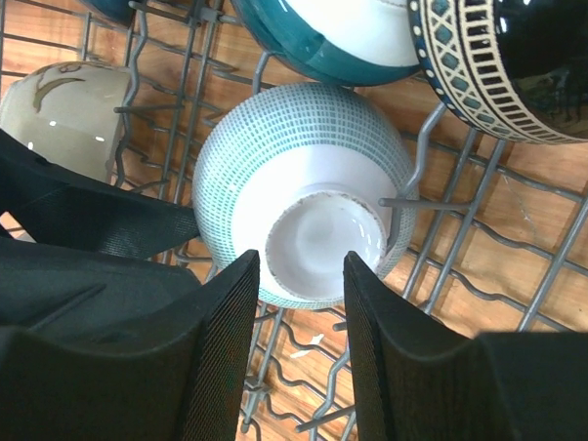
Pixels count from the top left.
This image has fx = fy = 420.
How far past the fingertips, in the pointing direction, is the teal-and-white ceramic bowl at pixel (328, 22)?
5.6 cm.
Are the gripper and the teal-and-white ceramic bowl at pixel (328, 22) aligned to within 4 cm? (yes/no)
No.
